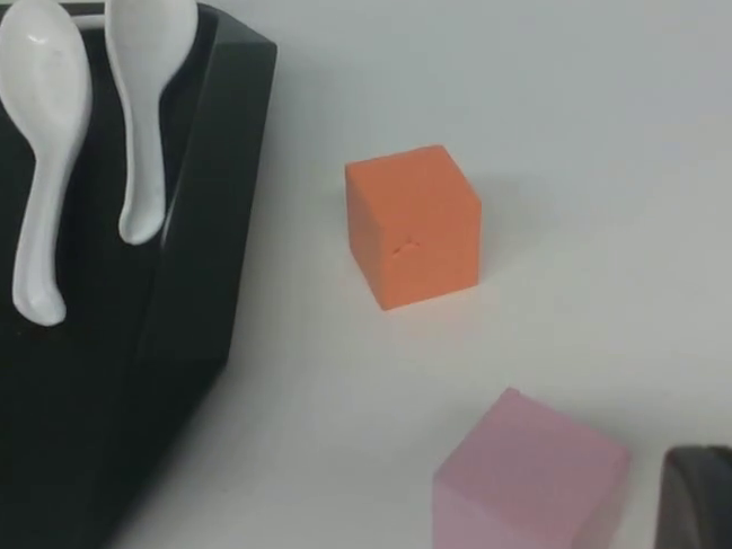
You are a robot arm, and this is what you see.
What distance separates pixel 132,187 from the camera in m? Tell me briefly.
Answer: The camera is 0.347 m from pixel 132,187.
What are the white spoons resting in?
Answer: The white spoons are resting in a black tray.
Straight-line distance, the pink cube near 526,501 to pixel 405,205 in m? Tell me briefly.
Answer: My estimate is 0.104 m.
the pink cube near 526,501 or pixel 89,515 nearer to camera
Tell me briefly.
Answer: The pink cube near 526,501 is closer.
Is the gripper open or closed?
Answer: It can't be told from this photo, because too little of the gripper is in view.
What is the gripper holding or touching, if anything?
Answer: Nothing that can be seen
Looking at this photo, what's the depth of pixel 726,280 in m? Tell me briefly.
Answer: I'd say 0.325 m.
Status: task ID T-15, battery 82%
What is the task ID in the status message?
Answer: T-15
